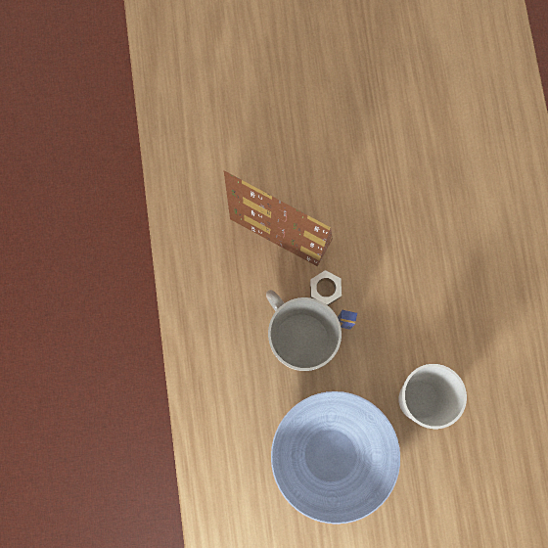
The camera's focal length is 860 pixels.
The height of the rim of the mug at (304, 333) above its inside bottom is 0.074 m.
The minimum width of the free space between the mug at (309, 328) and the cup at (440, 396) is 0.086 m.
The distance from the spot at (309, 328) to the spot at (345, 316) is 0.067 m.
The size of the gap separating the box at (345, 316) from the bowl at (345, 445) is 0.086 m.
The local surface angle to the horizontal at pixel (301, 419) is 56°.
